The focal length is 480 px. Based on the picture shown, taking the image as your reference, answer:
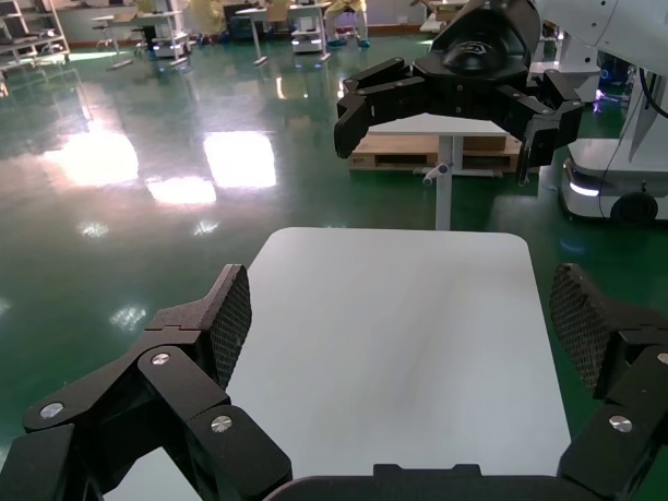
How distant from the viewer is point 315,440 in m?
0.58

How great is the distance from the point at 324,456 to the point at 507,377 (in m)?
0.28

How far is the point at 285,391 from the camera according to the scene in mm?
643

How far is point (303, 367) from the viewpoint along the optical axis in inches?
26.72

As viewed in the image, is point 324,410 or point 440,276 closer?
point 324,410

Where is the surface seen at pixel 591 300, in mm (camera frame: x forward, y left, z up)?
(127, -71, -14)

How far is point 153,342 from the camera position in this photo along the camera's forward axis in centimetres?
11.8

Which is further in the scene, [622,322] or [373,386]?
[373,386]

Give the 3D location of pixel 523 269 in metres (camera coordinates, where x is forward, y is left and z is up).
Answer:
(0.880, -0.360, -0.035)

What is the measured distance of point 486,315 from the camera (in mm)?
769

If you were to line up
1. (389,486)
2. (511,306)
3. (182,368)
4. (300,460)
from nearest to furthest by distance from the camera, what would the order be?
1. (389,486)
2. (182,368)
3. (300,460)
4. (511,306)

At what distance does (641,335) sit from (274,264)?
2.588 ft

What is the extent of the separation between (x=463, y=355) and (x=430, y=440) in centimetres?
15.9

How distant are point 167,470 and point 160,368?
0.52m

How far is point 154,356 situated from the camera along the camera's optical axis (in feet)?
0.36

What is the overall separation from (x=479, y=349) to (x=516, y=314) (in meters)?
0.11

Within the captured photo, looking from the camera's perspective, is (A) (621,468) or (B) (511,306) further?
(B) (511,306)

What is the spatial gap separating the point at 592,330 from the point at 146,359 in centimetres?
11.3

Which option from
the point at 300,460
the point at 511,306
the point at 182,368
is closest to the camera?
the point at 182,368

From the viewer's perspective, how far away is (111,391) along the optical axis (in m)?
0.10

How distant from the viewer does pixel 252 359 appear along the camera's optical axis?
2.260 ft

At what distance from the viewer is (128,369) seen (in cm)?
10.9

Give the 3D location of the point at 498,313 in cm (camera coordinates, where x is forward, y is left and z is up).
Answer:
(77.6, -27.4, -10.6)
